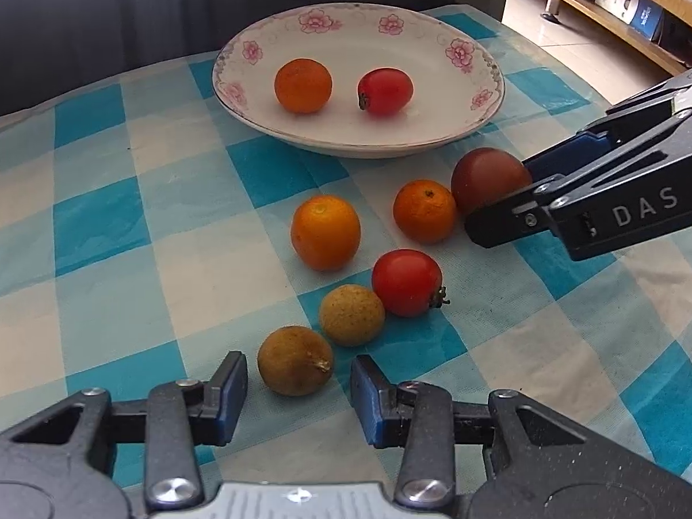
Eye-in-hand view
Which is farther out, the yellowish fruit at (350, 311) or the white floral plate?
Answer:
white floral plate
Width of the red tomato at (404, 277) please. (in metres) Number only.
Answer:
0.03
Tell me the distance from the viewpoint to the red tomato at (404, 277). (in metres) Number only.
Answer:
0.17
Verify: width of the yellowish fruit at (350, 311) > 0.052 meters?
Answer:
No.
